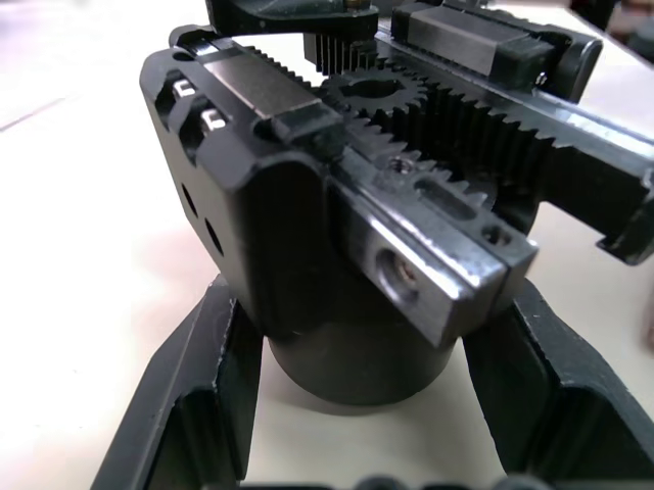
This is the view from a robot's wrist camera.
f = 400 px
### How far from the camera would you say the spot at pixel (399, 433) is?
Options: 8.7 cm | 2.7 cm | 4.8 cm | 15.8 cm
8.7 cm

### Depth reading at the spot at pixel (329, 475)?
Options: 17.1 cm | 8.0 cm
8.0 cm

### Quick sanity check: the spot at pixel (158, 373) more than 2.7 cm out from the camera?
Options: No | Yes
Yes

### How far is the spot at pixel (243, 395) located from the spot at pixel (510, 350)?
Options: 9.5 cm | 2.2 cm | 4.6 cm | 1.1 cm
4.6 cm

